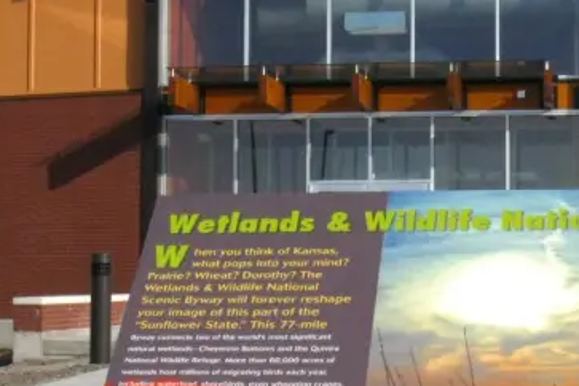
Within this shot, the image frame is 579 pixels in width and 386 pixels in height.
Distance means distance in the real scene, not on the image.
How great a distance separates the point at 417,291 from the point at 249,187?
1705 centimetres

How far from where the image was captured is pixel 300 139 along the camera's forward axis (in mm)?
19706

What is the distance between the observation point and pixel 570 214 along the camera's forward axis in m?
3.03

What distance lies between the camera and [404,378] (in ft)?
9.07

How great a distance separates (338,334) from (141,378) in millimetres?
533

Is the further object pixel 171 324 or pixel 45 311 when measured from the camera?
pixel 45 311

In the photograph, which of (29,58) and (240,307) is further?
(29,58)

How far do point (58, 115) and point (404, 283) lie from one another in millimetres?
18160

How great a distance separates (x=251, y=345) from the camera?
292cm

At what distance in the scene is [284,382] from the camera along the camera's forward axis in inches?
111

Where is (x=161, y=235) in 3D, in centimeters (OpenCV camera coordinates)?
(-36, 13, 325)

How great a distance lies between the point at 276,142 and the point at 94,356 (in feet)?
22.6

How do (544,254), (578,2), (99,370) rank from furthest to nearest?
(578,2) → (99,370) → (544,254)

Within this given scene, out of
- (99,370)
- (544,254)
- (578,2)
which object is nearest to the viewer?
(544,254)

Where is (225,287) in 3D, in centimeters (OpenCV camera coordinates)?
(-18, 27, 309)

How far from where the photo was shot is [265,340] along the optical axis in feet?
9.58

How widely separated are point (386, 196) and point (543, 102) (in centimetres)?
1565

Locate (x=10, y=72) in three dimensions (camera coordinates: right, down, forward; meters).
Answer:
(-4.98, -2.14, 21.00)

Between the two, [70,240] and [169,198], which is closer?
[169,198]

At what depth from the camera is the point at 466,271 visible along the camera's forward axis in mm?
2956

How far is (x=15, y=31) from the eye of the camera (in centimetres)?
2109

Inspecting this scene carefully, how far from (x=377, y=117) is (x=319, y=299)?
1634 centimetres

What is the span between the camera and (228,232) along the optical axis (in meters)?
3.21
